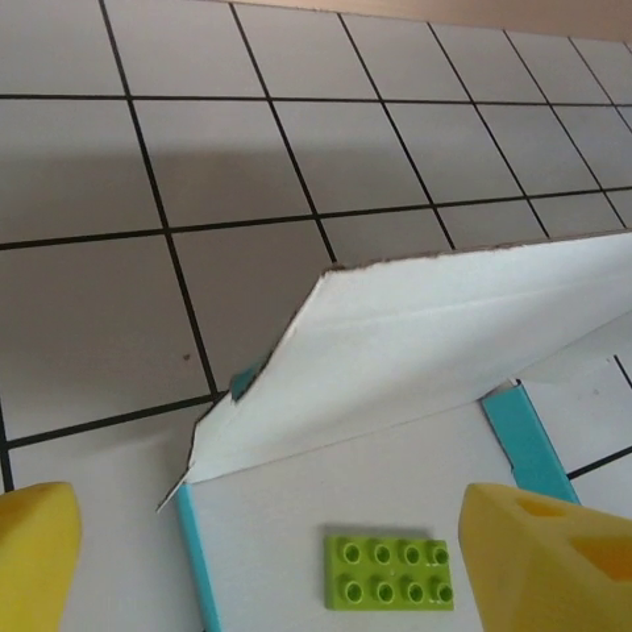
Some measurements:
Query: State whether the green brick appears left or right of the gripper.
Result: Going by the photo, right.
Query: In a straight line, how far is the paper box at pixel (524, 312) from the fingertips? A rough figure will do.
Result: Close to 113 mm.
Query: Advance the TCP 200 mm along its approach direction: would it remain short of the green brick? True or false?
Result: false
